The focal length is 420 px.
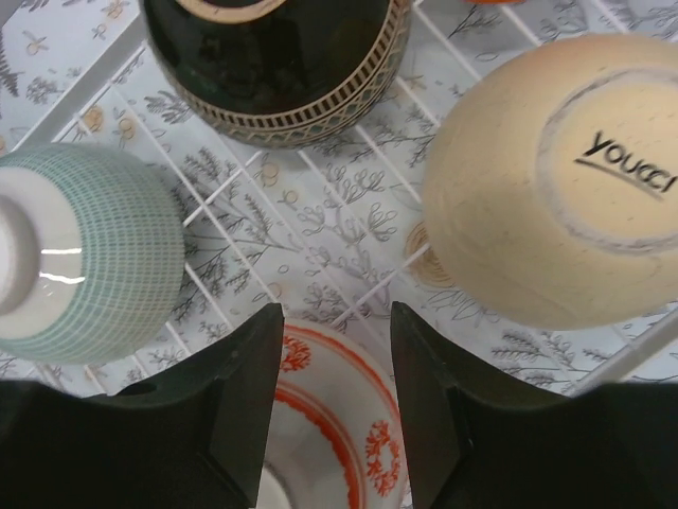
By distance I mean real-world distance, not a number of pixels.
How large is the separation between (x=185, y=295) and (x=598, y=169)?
0.22 meters

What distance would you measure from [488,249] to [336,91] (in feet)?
0.25

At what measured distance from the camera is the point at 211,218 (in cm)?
24.7

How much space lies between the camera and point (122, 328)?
0.595ft

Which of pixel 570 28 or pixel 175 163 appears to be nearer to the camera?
pixel 570 28

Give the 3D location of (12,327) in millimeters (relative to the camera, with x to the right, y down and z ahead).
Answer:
(-132, 27, 166)

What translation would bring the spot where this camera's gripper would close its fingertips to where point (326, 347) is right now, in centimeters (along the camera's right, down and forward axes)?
(-0.3, 1.5, 1.1)

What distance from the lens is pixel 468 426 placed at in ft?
0.20

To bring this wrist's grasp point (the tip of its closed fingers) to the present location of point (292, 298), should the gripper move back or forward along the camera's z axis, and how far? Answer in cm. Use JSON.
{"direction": "forward", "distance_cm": 8.9}

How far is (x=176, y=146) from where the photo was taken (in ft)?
0.82

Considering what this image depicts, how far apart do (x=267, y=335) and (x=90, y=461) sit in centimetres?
8.0

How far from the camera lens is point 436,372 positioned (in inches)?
3.36

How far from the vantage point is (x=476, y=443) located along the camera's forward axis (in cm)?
5.7

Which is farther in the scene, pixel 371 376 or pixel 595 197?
pixel 371 376

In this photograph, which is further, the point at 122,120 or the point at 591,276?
the point at 122,120

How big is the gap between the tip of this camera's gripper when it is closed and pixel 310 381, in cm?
2.8

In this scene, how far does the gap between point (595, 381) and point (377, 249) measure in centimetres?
13.0

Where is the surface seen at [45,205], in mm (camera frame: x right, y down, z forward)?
(-116, -21, 162)

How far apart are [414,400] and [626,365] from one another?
16.3 cm

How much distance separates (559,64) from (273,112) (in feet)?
0.31

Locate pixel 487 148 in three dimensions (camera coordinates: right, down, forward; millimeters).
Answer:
(45, -34, 126)

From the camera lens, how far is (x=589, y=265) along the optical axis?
11.5 cm

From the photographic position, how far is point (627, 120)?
0.11 m

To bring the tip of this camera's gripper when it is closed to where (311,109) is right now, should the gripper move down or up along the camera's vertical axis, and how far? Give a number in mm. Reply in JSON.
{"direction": "up", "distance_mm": 74}

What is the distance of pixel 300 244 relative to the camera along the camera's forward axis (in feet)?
0.78

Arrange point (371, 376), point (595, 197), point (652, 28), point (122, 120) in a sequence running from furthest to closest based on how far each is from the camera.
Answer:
point (122, 120) > point (652, 28) > point (371, 376) > point (595, 197)

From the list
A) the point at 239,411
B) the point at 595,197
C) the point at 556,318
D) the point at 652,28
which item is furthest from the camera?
the point at 652,28
